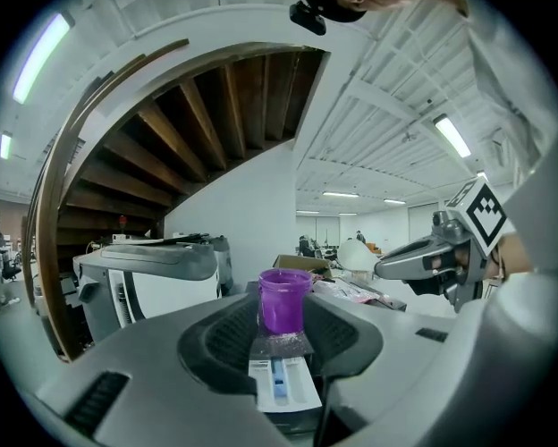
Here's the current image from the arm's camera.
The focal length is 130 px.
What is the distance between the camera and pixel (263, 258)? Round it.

approx. 178 cm

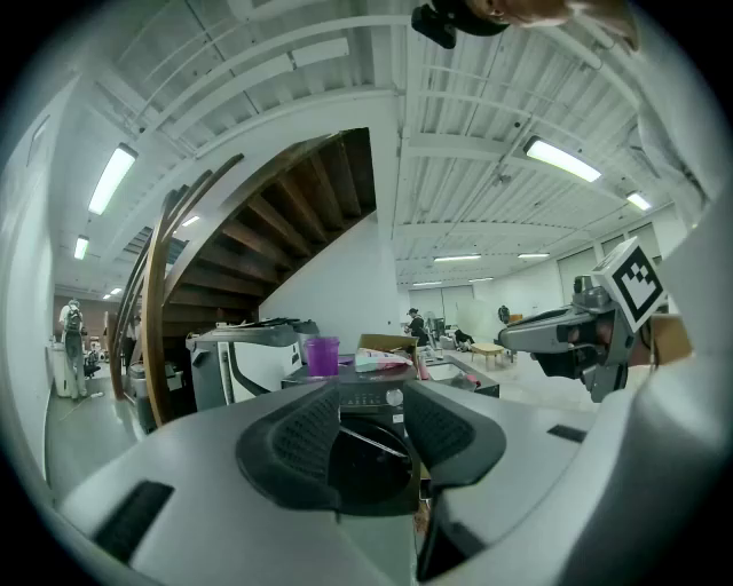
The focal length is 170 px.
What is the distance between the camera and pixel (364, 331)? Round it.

approx. 220 cm

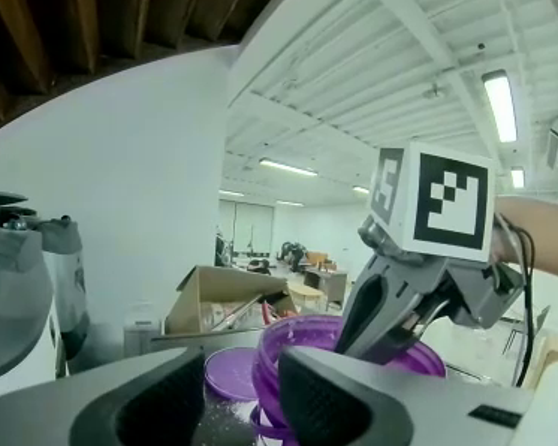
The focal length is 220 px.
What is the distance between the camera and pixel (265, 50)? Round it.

approx. 140 cm

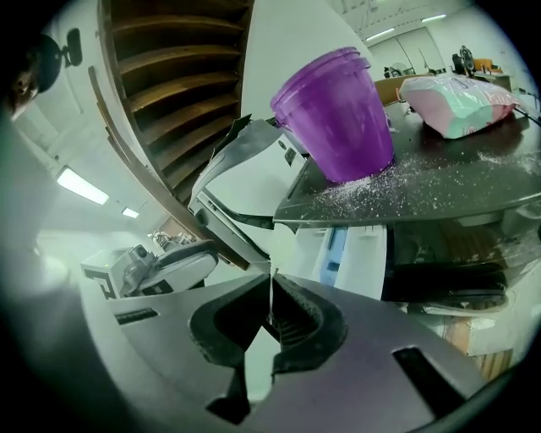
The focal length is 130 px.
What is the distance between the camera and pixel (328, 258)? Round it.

approx. 19 cm

